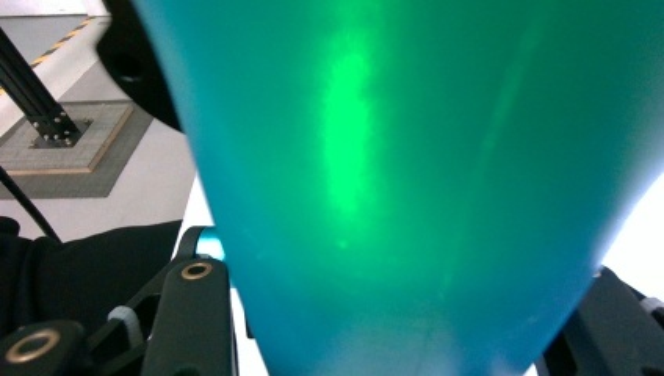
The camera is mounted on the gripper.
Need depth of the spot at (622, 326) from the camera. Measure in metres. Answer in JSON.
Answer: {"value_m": 0.062}
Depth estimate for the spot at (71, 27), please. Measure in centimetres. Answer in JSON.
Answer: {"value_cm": 206.4}
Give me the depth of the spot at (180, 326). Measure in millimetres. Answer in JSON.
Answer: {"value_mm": 61}
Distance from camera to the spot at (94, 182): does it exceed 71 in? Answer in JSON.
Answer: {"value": false}
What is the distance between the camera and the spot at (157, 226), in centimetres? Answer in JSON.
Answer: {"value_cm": 36.3}
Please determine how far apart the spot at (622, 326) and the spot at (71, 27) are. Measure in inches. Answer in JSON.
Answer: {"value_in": 109.4}
